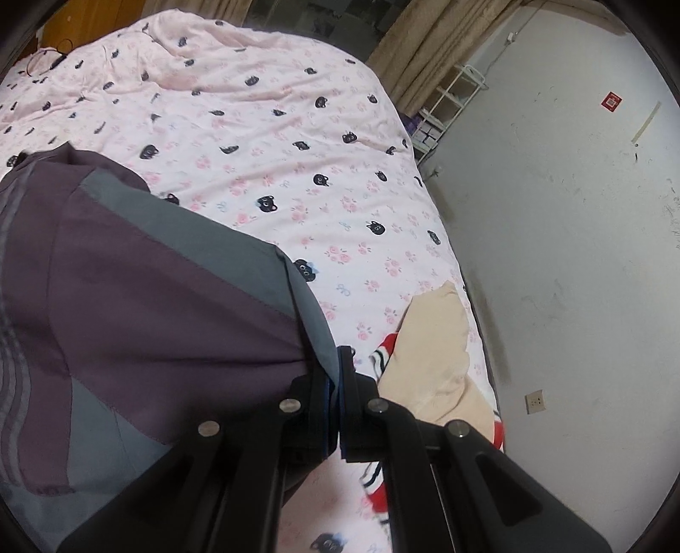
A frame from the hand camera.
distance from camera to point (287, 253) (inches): 12.1
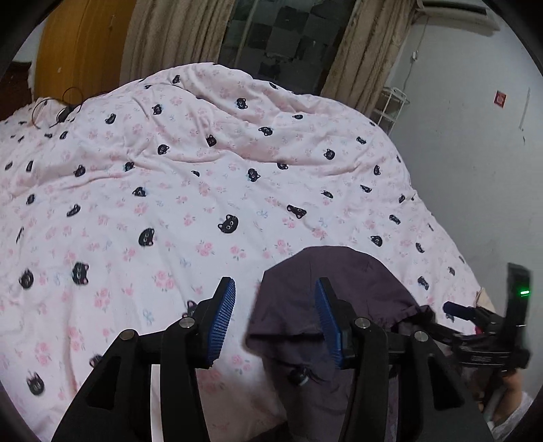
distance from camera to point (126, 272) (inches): 8.1
